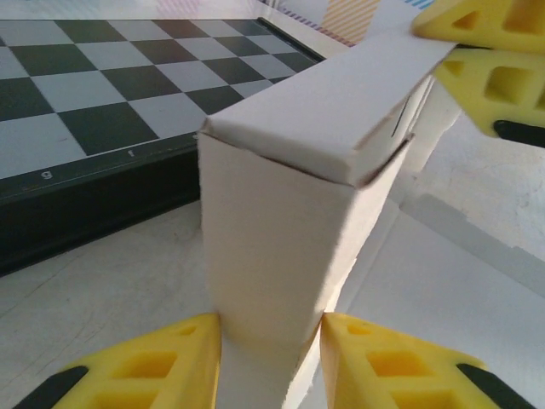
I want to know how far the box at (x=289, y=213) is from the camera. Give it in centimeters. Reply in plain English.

From where the picture was taken, the box at (x=289, y=213) is about 5.8 cm away.

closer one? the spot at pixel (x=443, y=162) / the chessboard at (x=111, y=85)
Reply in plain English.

Checking the spot at pixel (x=443, y=162) against the chessboard at (x=111, y=85), the one with less depth is the chessboard at (x=111, y=85).

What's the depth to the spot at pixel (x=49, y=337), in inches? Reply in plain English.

From where the picture was taken, the spot at pixel (x=49, y=337) is about 5.5 in away.

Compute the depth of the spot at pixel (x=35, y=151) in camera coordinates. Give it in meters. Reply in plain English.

Seen from the camera, the spot at pixel (x=35, y=151) lies at a depth of 0.157 m.

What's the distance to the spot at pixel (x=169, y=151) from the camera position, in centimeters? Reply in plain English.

The spot at pixel (x=169, y=151) sits 18.2 cm from the camera.

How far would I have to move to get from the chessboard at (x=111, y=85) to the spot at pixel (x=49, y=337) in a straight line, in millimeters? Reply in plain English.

Taking depth into account, the chessboard at (x=111, y=85) and the spot at pixel (x=49, y=337) are 150 mm apart.

